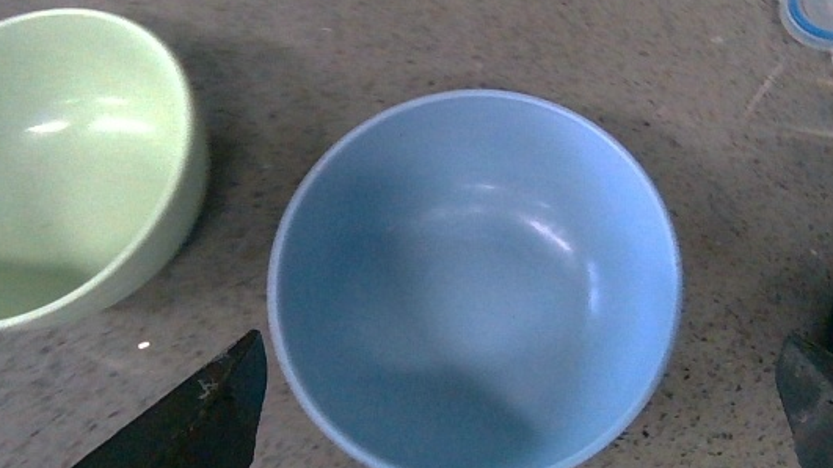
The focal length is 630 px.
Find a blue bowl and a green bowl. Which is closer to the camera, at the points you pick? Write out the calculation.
Blue bowl: at (476, 267), depth ≈ 25.7 cm
Green bowl: at (82, 160), depth ≈ 28.9 cm
Comparison: 25.7 < 28.9
Closer to the camera: blue bowl
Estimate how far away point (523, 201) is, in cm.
25.4
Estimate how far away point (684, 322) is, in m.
0.246
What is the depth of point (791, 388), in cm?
9.6
